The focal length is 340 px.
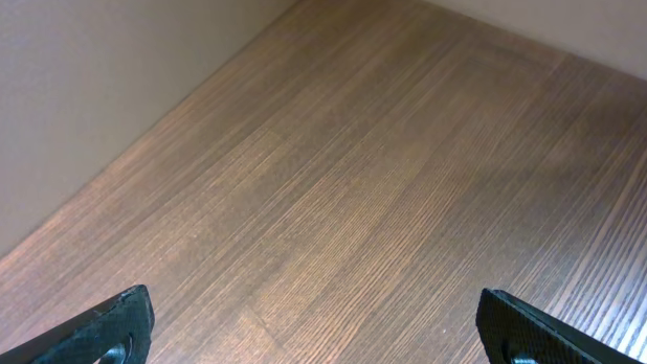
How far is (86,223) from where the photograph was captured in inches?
16.71

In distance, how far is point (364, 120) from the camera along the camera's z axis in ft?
1.423

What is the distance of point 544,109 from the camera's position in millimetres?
402

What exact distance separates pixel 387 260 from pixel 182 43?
1.261 ft

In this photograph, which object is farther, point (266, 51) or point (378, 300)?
point (266, 51)

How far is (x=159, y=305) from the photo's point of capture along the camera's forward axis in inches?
14.21

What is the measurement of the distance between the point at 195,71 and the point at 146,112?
0.091 meters

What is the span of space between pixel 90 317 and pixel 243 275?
0.992ft

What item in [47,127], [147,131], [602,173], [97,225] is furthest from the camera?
[147,131]

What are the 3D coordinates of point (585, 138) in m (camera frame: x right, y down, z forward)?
(0.294, -0.049, 0.376)

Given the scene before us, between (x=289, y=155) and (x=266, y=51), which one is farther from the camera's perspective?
(x=266, y=51)

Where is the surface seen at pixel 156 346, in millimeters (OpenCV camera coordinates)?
(-168, 166, 342)

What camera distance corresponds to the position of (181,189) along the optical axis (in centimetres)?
42.7

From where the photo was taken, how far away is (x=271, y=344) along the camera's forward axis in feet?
1.070

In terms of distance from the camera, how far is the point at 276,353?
322 mm

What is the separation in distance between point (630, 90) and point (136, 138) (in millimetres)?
633

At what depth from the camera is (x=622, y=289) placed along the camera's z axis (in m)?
0.303

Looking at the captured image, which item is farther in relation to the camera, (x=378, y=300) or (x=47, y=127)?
(x=47, y=127)

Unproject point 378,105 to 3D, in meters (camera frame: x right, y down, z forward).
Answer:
(0.072, -0.100, 0.442)

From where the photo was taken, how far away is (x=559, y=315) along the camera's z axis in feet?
0.987

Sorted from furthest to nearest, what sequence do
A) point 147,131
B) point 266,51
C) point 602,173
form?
point 266,51
point 147,131
point 602,173

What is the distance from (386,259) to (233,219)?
179 millimetres

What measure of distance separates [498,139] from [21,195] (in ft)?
1.850
